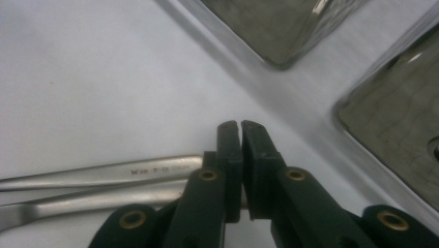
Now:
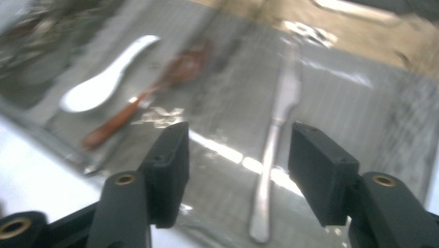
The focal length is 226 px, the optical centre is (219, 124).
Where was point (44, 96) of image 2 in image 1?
out of view
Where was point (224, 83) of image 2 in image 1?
out of view
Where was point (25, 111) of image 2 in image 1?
out of view
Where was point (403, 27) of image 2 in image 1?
out of view
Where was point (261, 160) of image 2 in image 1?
out of view
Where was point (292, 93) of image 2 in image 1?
out of view
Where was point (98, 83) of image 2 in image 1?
out of view
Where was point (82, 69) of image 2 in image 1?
out of view
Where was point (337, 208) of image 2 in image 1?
on the gripper
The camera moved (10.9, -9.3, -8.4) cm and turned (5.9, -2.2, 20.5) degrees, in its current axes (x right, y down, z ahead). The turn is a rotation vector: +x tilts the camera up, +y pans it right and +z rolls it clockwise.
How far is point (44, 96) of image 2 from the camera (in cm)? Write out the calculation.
In image 1: out of view, so can't triangulate
Depth by eye ≈ 28.2 cm
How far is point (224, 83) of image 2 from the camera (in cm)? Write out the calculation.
In image 1: out of view, so can't triangulate
Depth by eye ≈ 25.4 cm
